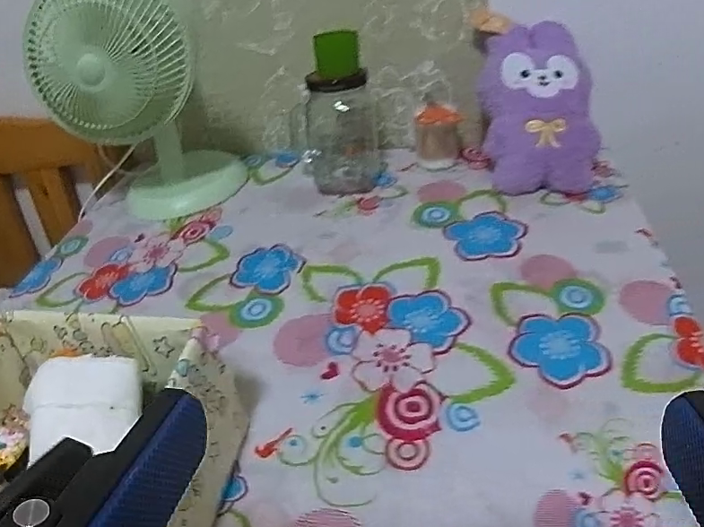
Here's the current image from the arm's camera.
will need to grip the purple plush bunny, how wide is it Answer: 118 mm
When you look at this photo, can you tell me which of the two, the green desk fan or the purple plush bunny, is positioned farther away from the camera that took it? Answer: the purple plush bunny
